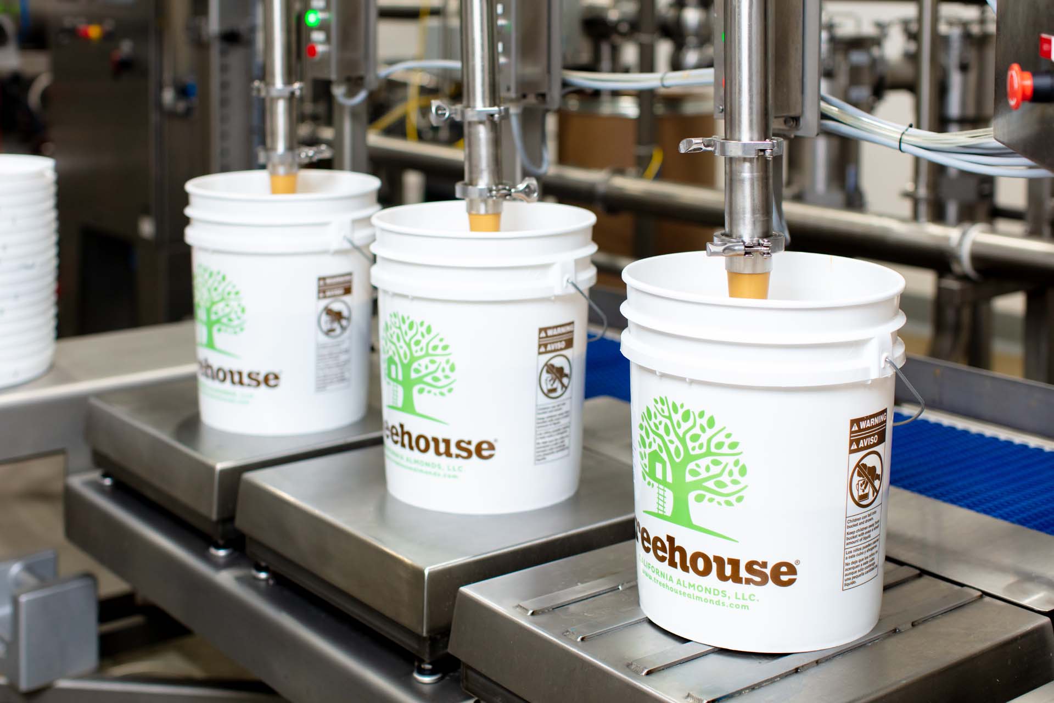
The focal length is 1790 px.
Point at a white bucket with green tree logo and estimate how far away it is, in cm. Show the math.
Pixel: (761, 448)
Edge pixels: (761, 651), (777, 258)
Apparent size = √((777 - 761)² + (651 - 258)²) = 393 px
True size ≈ 42.2 cm
Depth = focal length · true size / apparent size = 1790 · 42.2 / 393 = 192.2 cm
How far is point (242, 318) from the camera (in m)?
2.56
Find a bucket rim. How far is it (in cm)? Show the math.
Pixel: (767, 300)
Edge pixels: (622, 279), (902, 292)
Apparent size = √((902 - 622)² + (292 - 279)²) = 280 px
True size ≈ 29.3 cm
Depth = focal length · true size / apparent size = 1790 · 29.3 / 280 = 187.3 cm
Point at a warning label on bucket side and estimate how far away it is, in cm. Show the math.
Pixel: (863, 498)
Edge pixels: (857, 585), (872, 414)
Apparent size = √((872 - 857)² + (585 - 414)²) = 172 px
True size ≈ 18.7 cm
Depth = focal length · true size / apparent size = 1790 · 18.7 / 172 = 194.6 cm
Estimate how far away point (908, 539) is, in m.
2.24
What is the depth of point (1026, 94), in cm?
177.6
